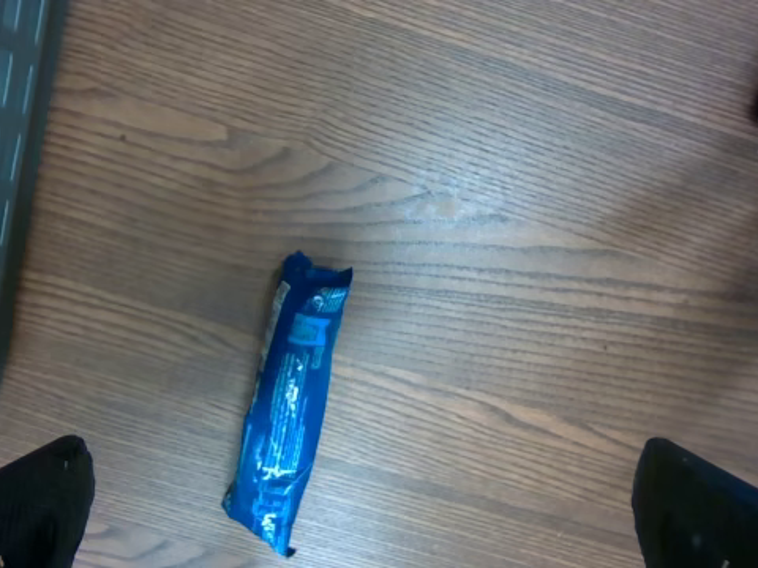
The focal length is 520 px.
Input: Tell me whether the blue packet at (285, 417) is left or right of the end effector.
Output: Left.
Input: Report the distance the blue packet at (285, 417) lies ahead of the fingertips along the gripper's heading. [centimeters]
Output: 17.1 cm.
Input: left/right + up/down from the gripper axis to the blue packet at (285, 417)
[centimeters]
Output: Left 4.2 cm; down 13.5 cm.
